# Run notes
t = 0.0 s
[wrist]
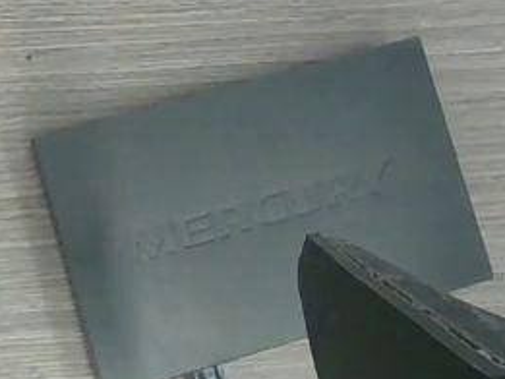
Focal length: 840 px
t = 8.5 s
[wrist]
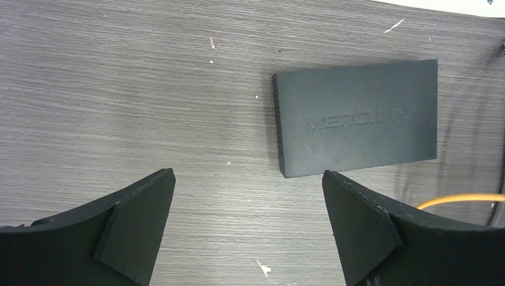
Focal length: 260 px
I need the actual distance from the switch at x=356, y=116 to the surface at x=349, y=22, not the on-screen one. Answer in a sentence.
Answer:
That's roughly 96 mm.
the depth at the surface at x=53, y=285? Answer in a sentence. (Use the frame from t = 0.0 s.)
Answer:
The depth is 322 mm.
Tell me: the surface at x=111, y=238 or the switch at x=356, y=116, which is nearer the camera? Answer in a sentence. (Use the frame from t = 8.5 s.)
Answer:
The surface at x=111, y=238 is the nearer one.
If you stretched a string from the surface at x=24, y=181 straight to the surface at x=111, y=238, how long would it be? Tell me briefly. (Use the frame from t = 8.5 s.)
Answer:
240 mm or so.
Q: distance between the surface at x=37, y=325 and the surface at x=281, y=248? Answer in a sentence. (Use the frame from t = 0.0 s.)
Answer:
My estimate is 98 mm.
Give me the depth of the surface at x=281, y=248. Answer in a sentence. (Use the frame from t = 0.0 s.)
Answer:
The camera is 325 mm from the surface at x=281, y=248.
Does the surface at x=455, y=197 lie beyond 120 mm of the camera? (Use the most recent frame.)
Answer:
yes
